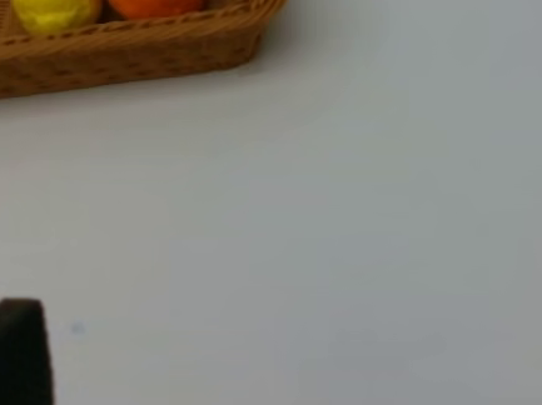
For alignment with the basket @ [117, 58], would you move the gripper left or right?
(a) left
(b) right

(a)

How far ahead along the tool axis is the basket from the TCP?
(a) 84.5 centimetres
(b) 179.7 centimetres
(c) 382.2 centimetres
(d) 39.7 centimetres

(d)

